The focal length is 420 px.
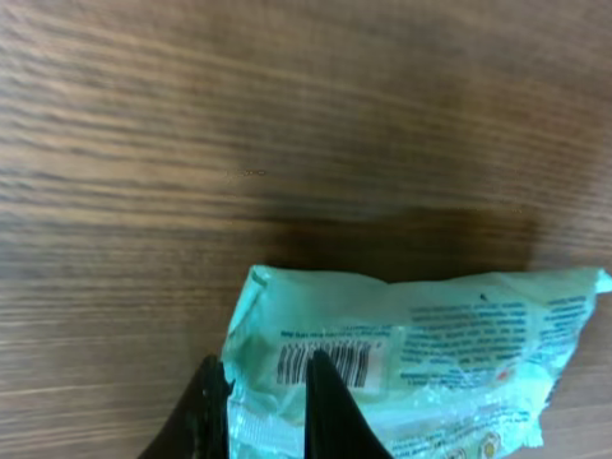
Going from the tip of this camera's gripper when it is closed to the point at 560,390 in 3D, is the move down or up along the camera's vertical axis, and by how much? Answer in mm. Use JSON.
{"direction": "down", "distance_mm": 41}

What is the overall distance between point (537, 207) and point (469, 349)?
6.2 cm

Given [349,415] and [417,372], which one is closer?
[349,415]

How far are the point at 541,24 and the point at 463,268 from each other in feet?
0.249

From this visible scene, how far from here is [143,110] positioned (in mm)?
87

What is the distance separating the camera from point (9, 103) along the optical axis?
77mm

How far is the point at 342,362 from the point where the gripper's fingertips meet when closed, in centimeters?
1.8

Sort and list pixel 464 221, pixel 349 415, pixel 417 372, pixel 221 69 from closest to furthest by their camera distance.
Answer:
pixel 349 415
pixel 221 69
pixel 417 372
pixel 464 221

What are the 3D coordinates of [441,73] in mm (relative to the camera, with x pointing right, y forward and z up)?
(36, 114, 42)

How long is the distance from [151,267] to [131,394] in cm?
3.9

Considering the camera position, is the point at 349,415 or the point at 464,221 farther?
the point at 464,221

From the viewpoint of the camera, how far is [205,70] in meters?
0.090

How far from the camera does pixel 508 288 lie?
12.4 cm

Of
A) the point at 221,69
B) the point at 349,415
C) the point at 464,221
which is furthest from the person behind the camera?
the point at 464,221

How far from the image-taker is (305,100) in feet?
0.332

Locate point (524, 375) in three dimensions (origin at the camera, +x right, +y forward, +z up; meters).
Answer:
(0.066, 0.129, -0.044)

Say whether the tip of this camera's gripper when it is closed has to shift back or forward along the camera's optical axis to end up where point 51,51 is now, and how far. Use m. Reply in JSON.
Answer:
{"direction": "back", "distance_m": 0.018}

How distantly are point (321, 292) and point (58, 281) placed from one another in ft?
0.204

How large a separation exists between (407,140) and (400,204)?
0.019 meters

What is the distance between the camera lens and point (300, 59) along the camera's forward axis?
0.097 m

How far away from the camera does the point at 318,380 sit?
0.248ft

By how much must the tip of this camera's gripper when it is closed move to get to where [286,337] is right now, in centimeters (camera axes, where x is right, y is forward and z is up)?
(0.3, 0.3, 0.8)

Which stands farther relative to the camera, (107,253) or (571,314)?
(571,314)

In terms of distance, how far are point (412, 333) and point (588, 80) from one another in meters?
0.100

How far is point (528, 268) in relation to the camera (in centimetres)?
15.7

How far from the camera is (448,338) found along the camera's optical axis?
114 mm

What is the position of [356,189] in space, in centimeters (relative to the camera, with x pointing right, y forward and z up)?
(1.4, 11.6, 1.1)
